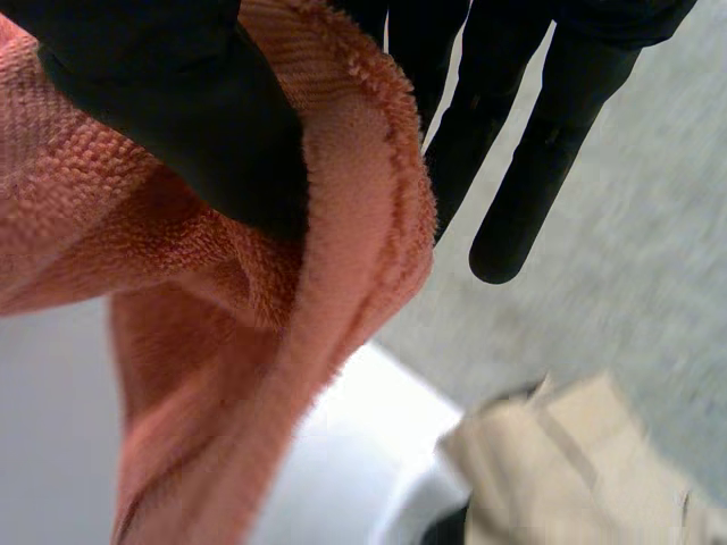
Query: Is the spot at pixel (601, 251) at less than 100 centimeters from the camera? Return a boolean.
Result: true
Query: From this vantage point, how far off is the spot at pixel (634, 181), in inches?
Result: 20.8 inches
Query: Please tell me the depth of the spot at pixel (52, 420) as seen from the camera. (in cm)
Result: 35.2 centimeters
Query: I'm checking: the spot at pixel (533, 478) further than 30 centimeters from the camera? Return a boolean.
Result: false
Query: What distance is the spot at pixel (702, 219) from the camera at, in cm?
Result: 50.9 centimeters
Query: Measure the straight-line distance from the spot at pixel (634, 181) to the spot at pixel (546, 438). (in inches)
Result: 15.9 inches
